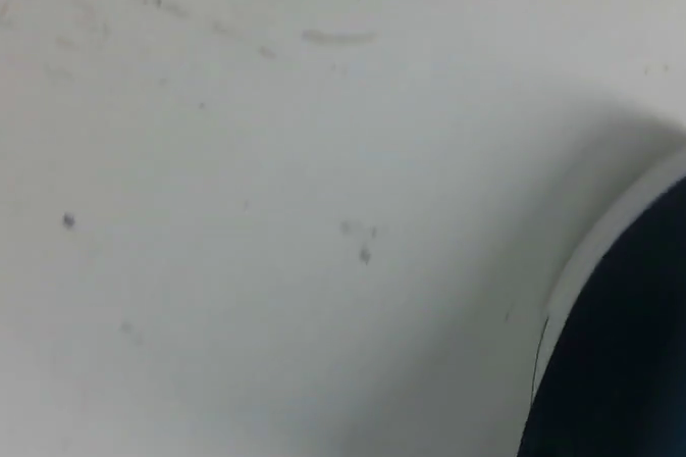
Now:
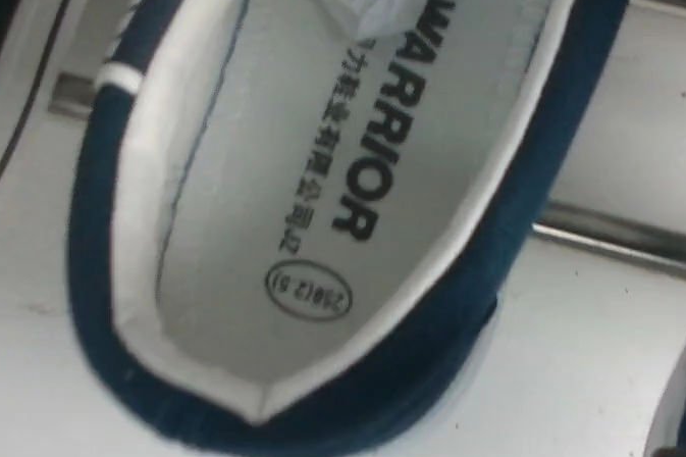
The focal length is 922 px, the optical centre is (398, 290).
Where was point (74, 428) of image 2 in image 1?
out of view
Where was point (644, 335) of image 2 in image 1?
out of view
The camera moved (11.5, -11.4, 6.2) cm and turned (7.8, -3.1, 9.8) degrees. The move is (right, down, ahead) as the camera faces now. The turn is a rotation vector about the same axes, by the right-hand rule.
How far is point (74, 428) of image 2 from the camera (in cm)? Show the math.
Match in image 1: out of view, so can't triangulate
Depth by eye ≈ 26.9 cm
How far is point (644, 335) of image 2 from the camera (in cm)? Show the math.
Match in image 1: out of view, so can't triangulate
Depth by eye ≈ 26.7 cm
